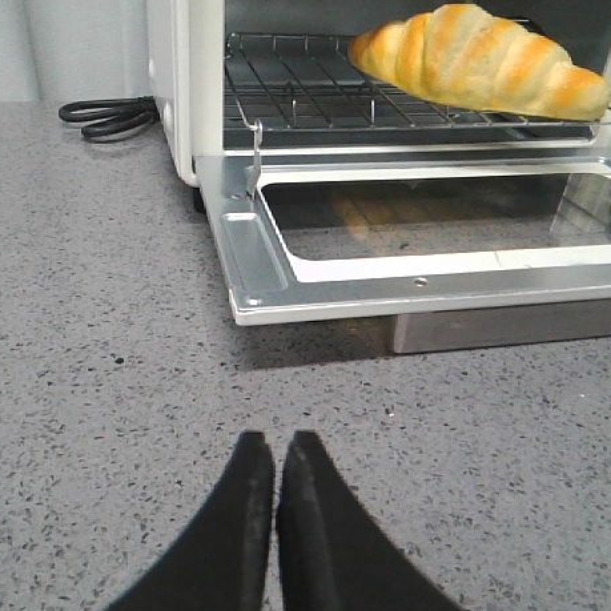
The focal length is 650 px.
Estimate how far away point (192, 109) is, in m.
0.371
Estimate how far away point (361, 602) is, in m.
0.066
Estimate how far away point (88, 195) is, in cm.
44.0
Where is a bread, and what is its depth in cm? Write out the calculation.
Location: (458, 56)
Opposite edges: (359, 35), (608, 82)
Span in the image = sqrt((608 - 359)^2 + (82 - 35)^2) = 253 px
Physical span: about 15.0 cm
Depth = focal length * physical span / span in the image = 650 * 15.0 / 253 = 38.5 cm
